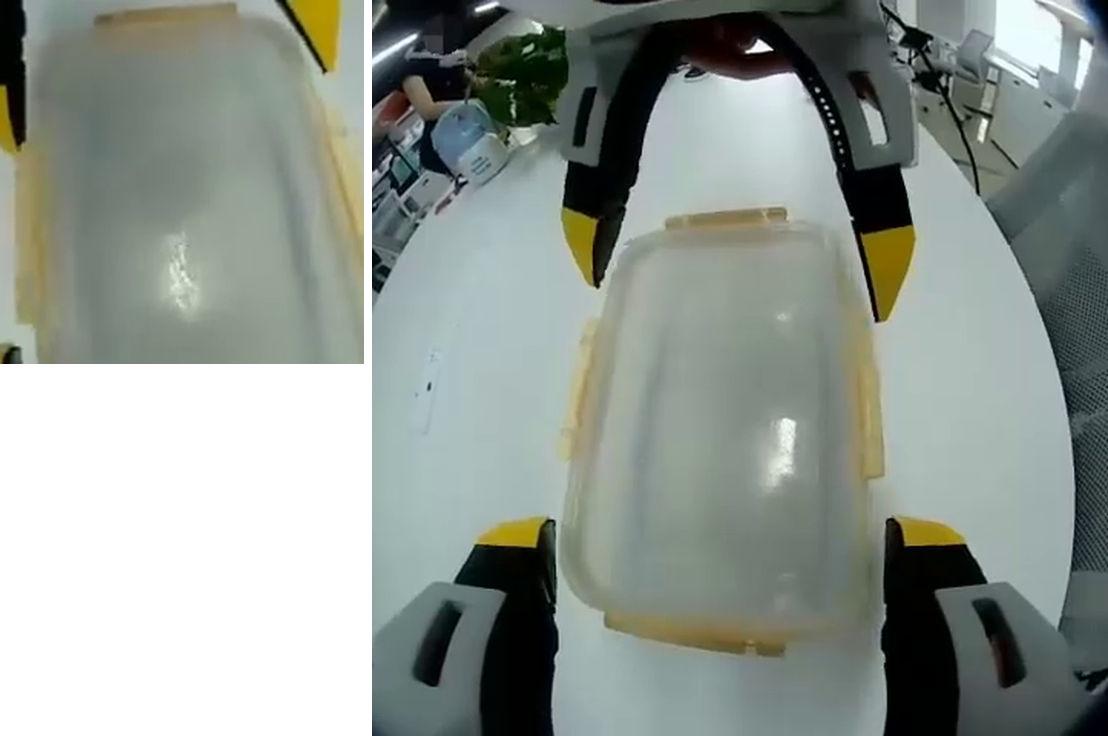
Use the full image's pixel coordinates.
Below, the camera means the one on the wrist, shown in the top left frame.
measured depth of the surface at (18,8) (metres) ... 0.12
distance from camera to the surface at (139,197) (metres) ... 0.20
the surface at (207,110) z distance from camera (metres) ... 0.22
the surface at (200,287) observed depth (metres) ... 0.18
